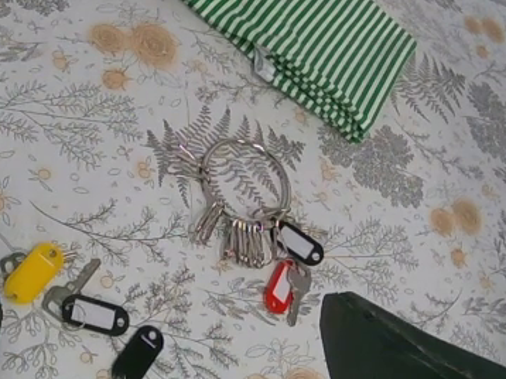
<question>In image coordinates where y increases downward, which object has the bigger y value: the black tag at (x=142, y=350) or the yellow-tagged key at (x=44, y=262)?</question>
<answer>the black tag</answer>
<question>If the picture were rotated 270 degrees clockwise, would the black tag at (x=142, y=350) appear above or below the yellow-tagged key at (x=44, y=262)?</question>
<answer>above</answer>
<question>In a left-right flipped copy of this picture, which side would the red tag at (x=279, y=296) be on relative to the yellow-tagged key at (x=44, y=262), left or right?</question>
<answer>left</answer>
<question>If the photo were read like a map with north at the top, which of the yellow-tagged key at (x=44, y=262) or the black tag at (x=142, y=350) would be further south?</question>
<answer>the black tag</answer>
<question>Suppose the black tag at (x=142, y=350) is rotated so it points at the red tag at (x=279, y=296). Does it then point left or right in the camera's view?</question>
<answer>right</answer>
